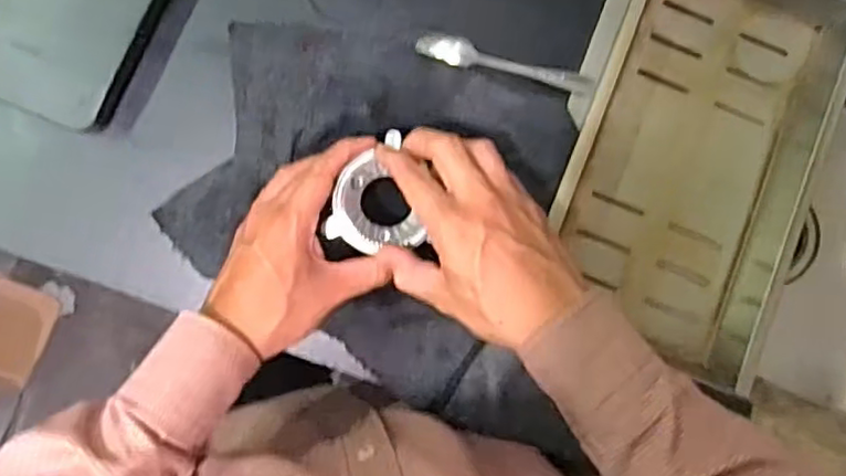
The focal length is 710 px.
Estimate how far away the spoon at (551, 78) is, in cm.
56.4
